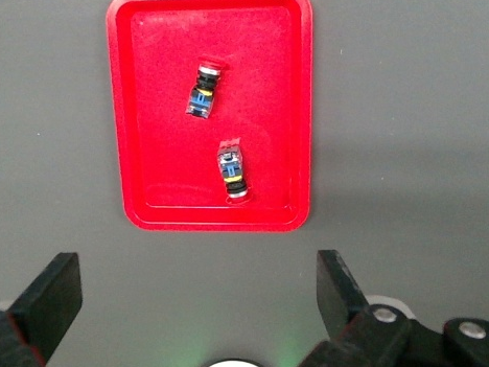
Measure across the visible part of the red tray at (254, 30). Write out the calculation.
Physical span ≈ 26.9 cm
Edge pixels: (114, 115), (311, 107)
Span in pixels = √((311 − 114)² + (115 − 107)²) = 197 px
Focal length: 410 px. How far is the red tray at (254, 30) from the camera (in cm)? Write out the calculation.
Depth = focal length × physical span ÷ span in pixels = 410 × 26.9 ÷ 197 = 56.0 cm
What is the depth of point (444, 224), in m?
0.58
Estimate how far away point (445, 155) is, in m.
0.56
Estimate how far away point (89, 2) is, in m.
0.55
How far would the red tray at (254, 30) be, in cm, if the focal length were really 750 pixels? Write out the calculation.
Depth = focal length × physical span ÷ span in pixels = 750 × 26.9 ÷ 197 = 102.4 cm
